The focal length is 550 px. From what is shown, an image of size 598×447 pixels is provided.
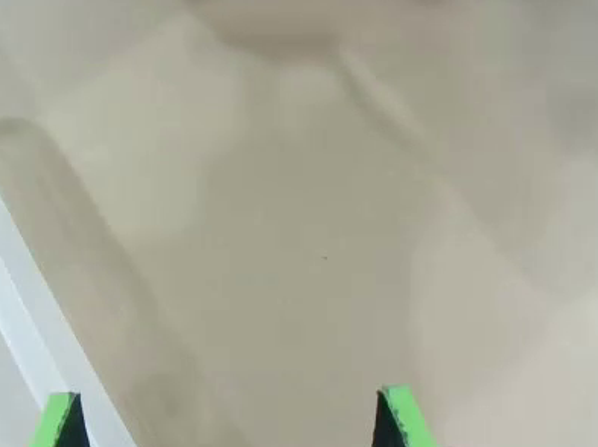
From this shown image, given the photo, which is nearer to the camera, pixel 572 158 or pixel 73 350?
pixel 73 350

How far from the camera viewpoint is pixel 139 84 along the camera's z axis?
11.09 inches

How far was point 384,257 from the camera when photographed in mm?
264

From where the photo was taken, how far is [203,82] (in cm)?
28.1

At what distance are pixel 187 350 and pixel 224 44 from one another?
6.38 inches

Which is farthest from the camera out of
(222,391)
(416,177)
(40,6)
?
(40,6)

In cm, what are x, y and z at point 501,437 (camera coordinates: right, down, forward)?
(10.3, 10.4, 24.7)

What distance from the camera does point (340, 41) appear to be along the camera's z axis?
0.287 m

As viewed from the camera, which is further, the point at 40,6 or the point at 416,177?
the point at 40,6

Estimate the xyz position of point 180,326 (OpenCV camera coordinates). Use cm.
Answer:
(-5.6, 4.9, 25.6)

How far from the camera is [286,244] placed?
26.5cm

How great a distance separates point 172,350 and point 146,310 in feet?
0.076

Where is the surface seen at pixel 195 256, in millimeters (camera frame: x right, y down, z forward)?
(-50, 16, 263)

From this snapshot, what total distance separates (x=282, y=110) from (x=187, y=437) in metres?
0.170

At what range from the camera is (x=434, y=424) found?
24.8cm

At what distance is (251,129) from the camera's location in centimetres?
27.6

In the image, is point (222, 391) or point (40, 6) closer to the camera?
point (222, 391)

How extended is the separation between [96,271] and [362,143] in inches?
5.86

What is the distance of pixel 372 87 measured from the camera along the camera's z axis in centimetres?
28.1

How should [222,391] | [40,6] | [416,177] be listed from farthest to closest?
[40,6] → [416,177] → [222,391]

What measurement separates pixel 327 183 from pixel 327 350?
8.1 centimetres

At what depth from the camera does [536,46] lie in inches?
11.35

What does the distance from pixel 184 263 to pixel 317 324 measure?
0.070 metres
